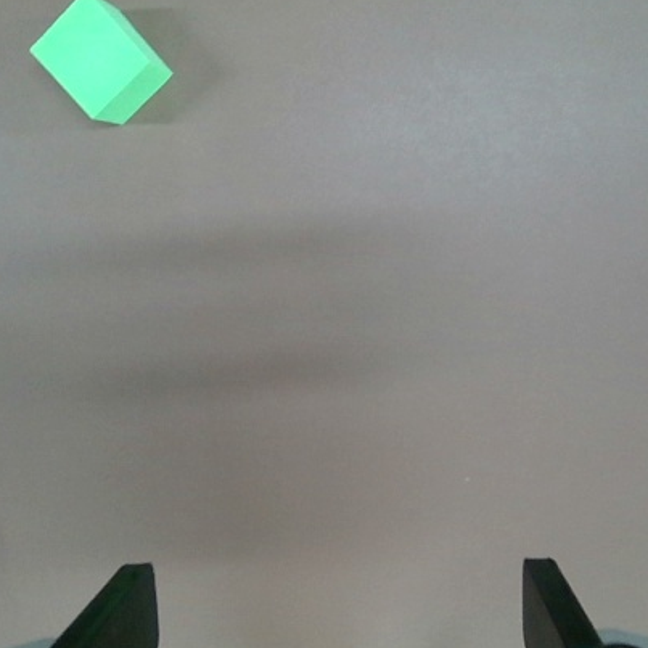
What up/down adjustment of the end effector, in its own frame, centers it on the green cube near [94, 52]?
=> It's 0.234m up.
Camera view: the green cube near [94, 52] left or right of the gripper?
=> Going by the photo, left.
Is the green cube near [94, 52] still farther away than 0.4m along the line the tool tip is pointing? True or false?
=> false
